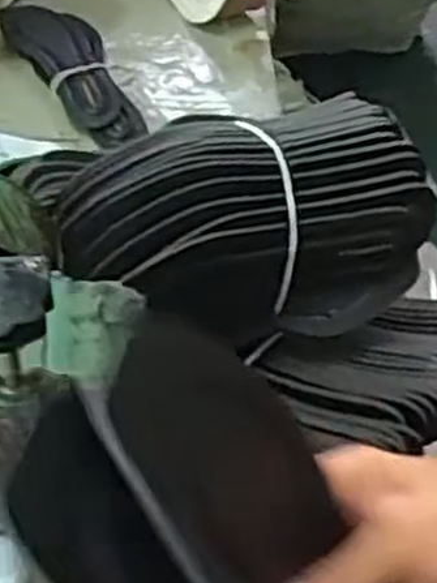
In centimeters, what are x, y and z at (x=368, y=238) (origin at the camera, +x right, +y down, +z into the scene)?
(9.7, -3.5, 62.6)

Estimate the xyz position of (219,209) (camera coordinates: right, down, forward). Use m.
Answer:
(0.001, -0.051, 0.593)

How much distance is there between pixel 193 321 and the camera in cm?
61.6

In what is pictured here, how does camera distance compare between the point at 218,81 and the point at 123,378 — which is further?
the point at 218,81

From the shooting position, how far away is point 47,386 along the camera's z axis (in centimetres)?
41.3

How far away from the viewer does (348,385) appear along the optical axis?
2.095 feet

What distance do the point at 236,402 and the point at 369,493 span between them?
7.4cm

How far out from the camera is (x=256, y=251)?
598mm

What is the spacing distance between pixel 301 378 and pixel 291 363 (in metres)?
0.02

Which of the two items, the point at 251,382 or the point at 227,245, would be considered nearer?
the point at 251,382

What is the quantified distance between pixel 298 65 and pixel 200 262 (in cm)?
169.7

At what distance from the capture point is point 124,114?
3.173 ft

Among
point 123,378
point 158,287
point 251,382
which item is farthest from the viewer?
point 158,287

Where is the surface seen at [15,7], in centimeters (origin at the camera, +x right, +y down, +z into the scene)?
(-24.2, -33.8, 110.3)

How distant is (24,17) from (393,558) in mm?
897

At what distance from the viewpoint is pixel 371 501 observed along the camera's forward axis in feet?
1.19

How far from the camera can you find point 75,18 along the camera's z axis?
1091 millimetres

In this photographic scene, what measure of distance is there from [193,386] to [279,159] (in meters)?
0.32

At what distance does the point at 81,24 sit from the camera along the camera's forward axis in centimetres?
109.1

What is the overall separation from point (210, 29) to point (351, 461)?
81.5 centimetres

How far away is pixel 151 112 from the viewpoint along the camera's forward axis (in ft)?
3.26

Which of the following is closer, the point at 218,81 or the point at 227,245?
the point at 227,245

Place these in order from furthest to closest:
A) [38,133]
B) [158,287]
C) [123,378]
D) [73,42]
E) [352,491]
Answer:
[73,42] > [38,133] > [158,287] > [352,491] > [123,378]
